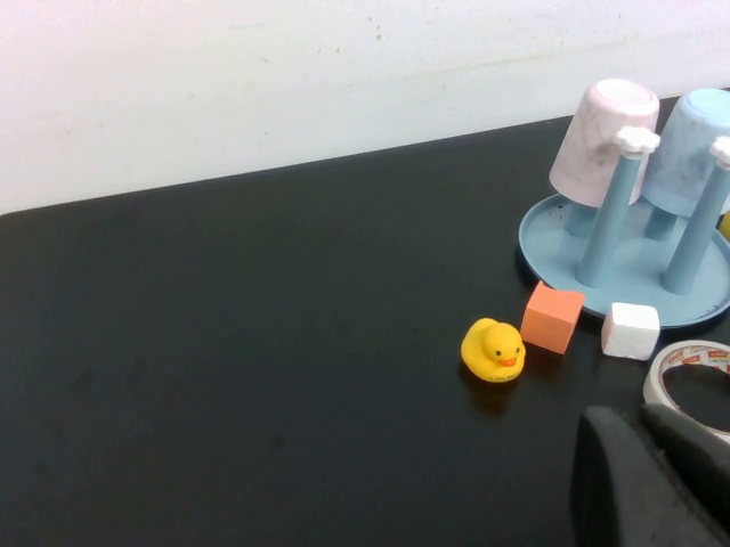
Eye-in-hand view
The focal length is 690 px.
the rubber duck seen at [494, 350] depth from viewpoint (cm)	51
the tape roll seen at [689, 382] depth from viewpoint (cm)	54
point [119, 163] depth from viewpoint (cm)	68
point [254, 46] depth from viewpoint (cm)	67
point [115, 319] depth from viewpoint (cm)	55
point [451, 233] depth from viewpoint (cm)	67
